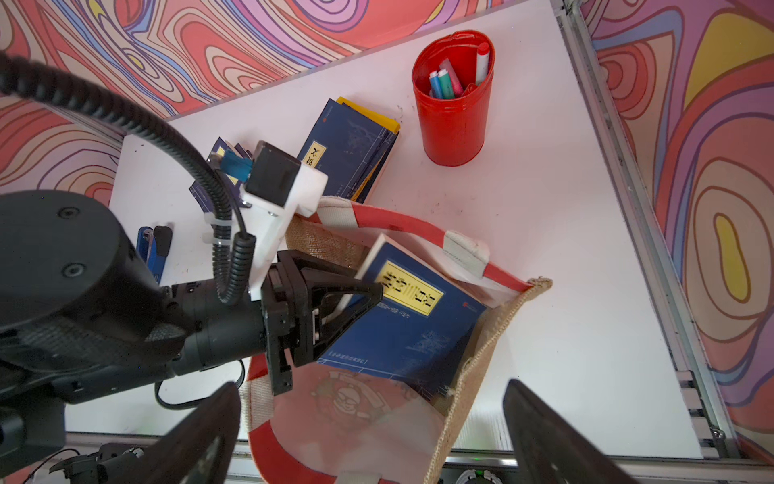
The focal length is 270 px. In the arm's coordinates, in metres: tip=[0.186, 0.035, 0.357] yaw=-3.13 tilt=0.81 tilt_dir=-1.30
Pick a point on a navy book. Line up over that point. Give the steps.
Navy book: at (406, 341)
Going straight down, the gripper lands at: (429, 352)
Gap right in the picture ≈ -0.023 m
Gap up in the picture ≈ 0.012 m
Picture right, in the arm's axes = (cos(yaw), sin(yaw)) = (cos(-3.13), sin(-3.13)) = (-1.000, -0.012)
Picture up, in the arm's axes = (-sin(yaw), cos(yaw)) = (0.012, -1.000)
Move = gap right × picture right + gap up × picture up = -0.023 × (-1.000, -0.012) + 0.012 × (0.012, -1.000) = (0.023, -0.012) m
New position = tip + move = (0.186, 0.035) + (0.023, -0.012) = (0.209, 0.023) m
Distance to move = √(0.023² + (-0.012)²) = 0.026 m
Lined up before moving (within 0.02 m)? 0.026 ≥ 0.02, so no
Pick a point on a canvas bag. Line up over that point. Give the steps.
Canvas bag: at (460, 257)
Going straight down, the gripper lands at: (429, 352)
Gap right in the picture ≈ 0.041 m
Gap up in the picture ≈ 0.082 m
Picture right, in the arm's axes = (cos(yaw), sin(yaw)) = (cos(-3.13), sin(-3.13)) = (-1.000, -0.012)
Picture up, in the arm's axes = (-sin(yaw), cos(yaw)) = (0.012, -1.000)
Move = gap right × picture right + gap up × picture up = 0.041 × (-1.000, -0.012) + 0.082 × (0.012, -1.000) = (-0.040, -0.082) m
New position = tip + move = (0.186, 0.035) + (-0.040, -0.082) = (0.146, -0.047) m
Distance to move = √((-0.040)² + (-0.082)²) = 0.091 m
Lined up before moving (within 0.02 m)? 0.091 ≥ 0.02, so no
